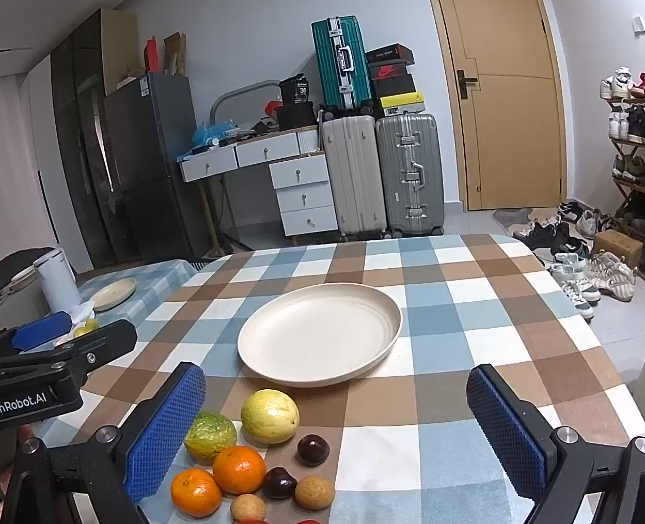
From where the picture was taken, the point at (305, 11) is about 1.788 m away.
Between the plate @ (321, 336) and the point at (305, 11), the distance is 2.392 m.
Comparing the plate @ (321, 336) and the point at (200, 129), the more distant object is the point at (200, 129).
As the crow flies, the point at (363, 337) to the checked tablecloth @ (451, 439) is 0.172 m.
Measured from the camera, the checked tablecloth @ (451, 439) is 0.216 m away.
